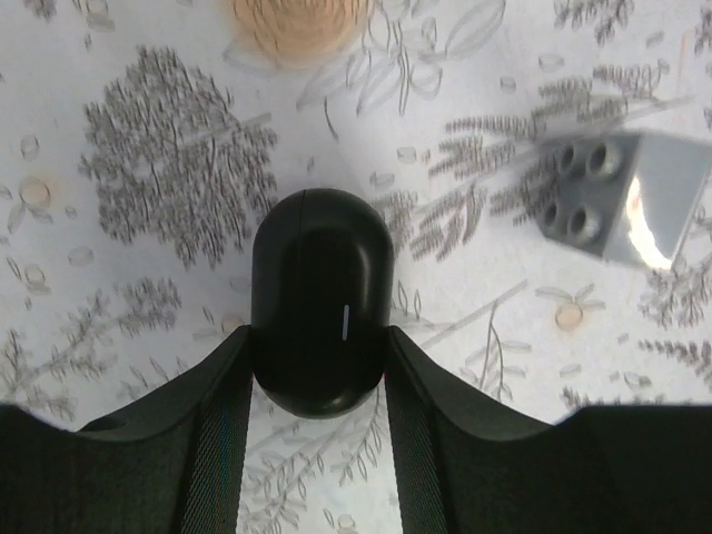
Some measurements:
between pixel x=579, y=363 and pixel x=669, y=159 which is further from camera
Tell me briefly. -> Farther: pixel x=579, y=363
Camera distance of pixel x=40, y=57? Tell me briefly. -> Estimated at 5.1 inches.
How far away from the viewer does pixel x=348, y=185 sit? Tell me briefly. -> I'd estimate 5.6 inches.
In the actual world, pixel x=177, y=157 is how far from pixel x=122, y=280? Tell me briefly. -> That's roughly 1.7 inches.
How far does pixel x=122, y=280 lie from the point of view of this shot? Tell me briefly. -> About 5.7 inches from the camera.
